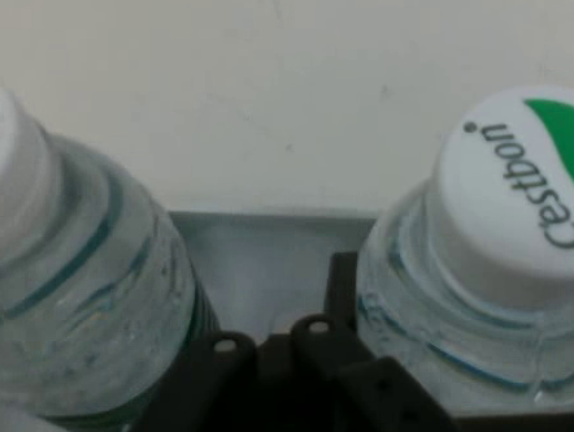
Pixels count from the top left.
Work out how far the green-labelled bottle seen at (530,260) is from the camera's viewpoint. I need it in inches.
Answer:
4.7 inches
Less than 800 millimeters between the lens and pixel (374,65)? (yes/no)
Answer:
Yes
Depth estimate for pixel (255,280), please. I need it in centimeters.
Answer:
30.1 centimeters
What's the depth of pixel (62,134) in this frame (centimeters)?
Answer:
34.7 centimeters
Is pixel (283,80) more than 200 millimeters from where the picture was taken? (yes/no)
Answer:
Yes
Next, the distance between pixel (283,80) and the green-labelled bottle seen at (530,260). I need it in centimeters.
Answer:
24.2 centimeters
